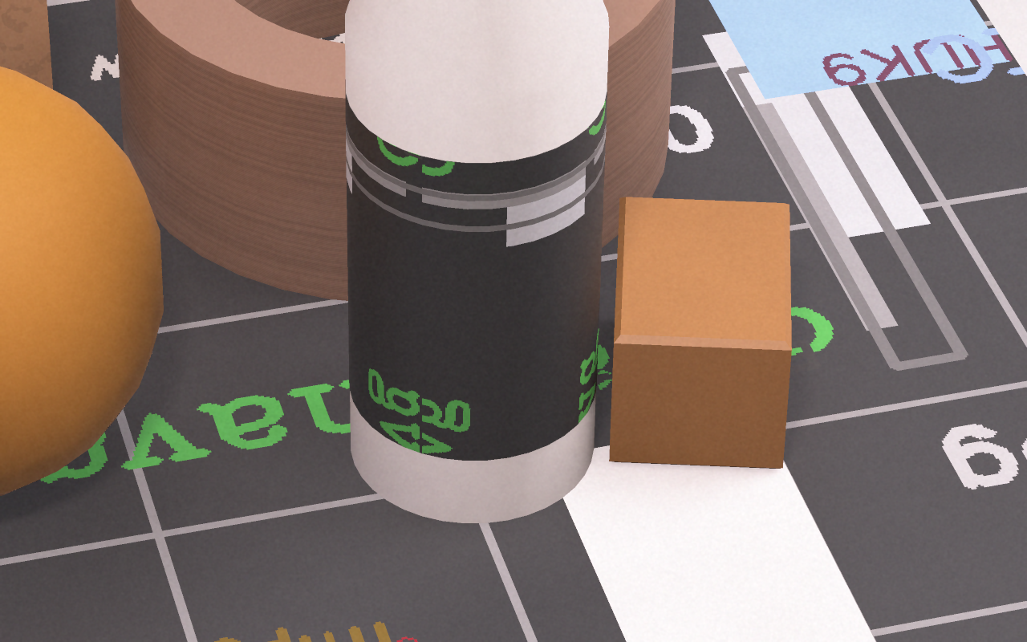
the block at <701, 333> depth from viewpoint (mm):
719
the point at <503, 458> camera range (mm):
715
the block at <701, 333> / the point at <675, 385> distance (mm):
11
